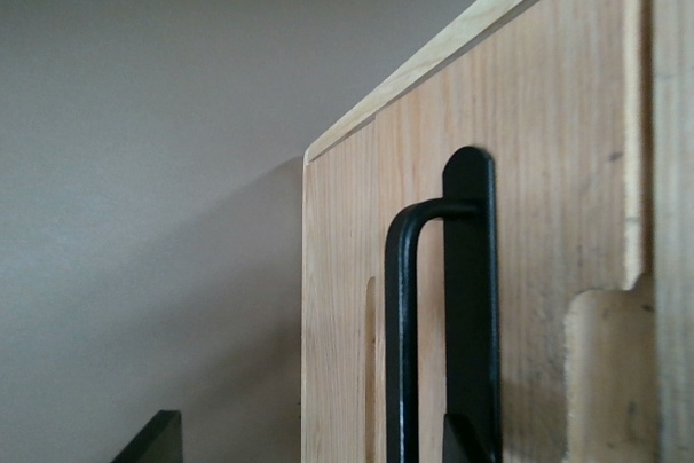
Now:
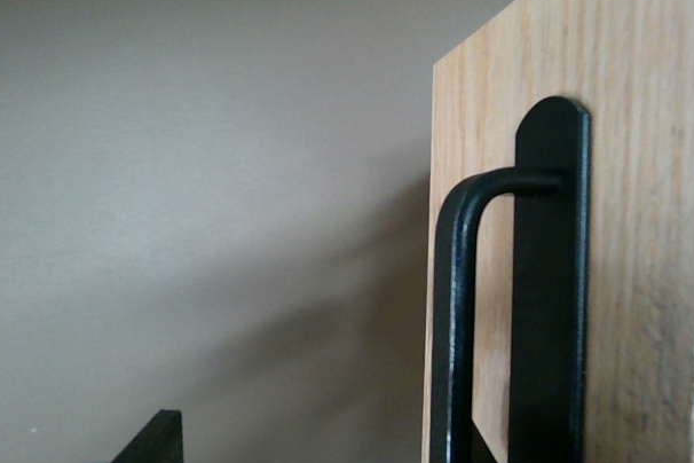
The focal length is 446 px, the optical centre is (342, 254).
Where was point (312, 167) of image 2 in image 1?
[85, 198]
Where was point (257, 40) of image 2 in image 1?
[14, 66]
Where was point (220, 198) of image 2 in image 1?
out of view
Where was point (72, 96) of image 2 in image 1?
out of view
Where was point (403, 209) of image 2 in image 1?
[194, 238]
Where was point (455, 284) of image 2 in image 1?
moved
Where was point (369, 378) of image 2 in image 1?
hidden
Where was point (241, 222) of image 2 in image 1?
out of view
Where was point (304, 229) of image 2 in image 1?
[77, 264]
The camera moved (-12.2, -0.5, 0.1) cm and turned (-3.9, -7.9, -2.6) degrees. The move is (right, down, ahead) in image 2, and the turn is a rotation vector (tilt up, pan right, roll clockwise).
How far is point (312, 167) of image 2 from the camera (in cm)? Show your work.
Match in image 1: (85, 198)
Lens distortion: small
With the camera's turn undone = (85, 198) rotated by (3.9, 7.9, 2.6) degrees = (162, 162)
Parallax in x = 162 − 312 = -150 px
Pixels from centre = 162 − 342 = -180 px
Depth = (focal length × move right − pixels from centre × move ahead) / parallax = (446 × (-12.2) − (-180) × 0.1) / (-150) = (-5441.2 − (-18)) / (-150) = -5423.2 / (-150) = 36.2 cm
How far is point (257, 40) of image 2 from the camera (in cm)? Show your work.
Match in image 1: (14, 66)
Lens distortion: small
With the camera's turn undone = (14, 66) rotated by (3.9, 7.9, 2.6) degrees = (101, 34)
Parallax in x = 101 − 257 = -156 px
Pixels from centre = 101 − 342 = -241 px
Depth = (focal length × move right − pixels from centre × move ahead) / parallax = (446 × (-12.2) − (-241) × 0.1) / (-156) = (-5441.2 − (-24.1)) / (-156) = -5417.1 / (-156) = 34.7 cm
